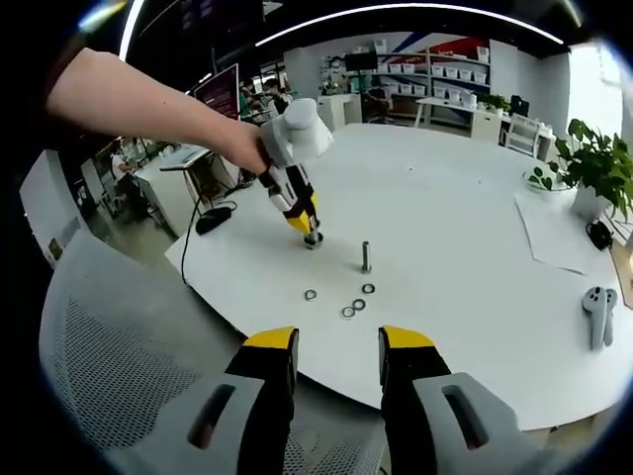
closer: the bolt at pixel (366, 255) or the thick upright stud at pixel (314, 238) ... the bolt
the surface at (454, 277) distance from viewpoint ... 27.4 cm
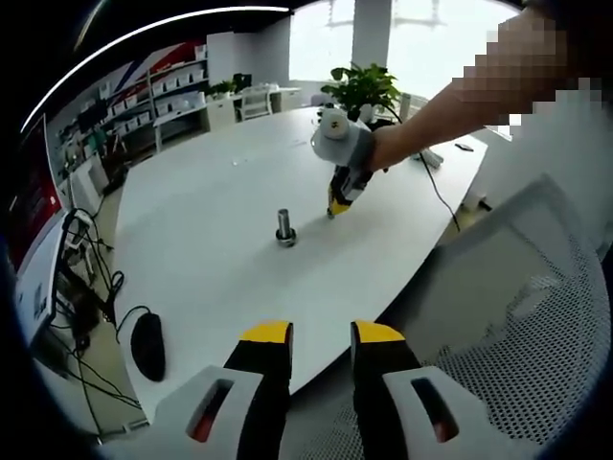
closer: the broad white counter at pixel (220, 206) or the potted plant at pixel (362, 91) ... the broad white counter
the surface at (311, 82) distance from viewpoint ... 301.8 cm
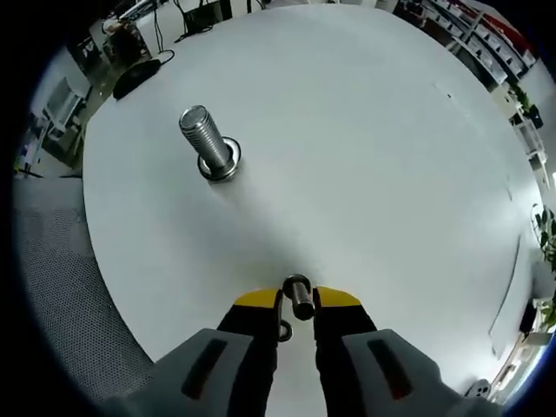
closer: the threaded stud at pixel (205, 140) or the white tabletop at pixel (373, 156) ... the threaded stud
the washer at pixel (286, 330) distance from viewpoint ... 11.6 cm
